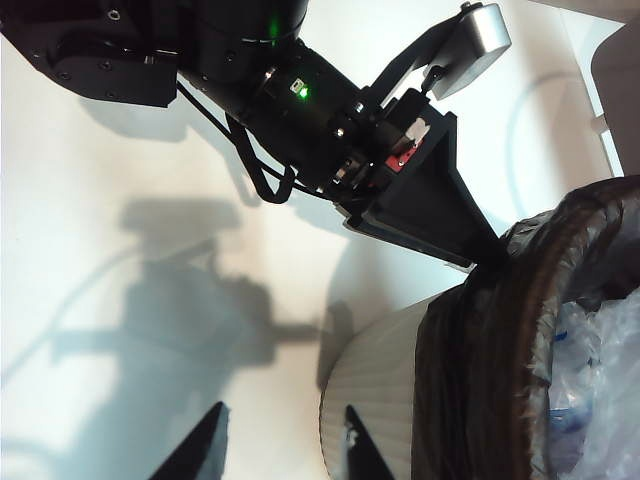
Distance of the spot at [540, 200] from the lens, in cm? 54.6 cm
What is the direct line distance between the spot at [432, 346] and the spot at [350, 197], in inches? 3.1 in
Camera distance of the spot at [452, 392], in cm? 18.4 cm
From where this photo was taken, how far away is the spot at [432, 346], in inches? 8.2 in
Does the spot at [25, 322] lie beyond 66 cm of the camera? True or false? false
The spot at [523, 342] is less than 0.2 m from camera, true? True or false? true
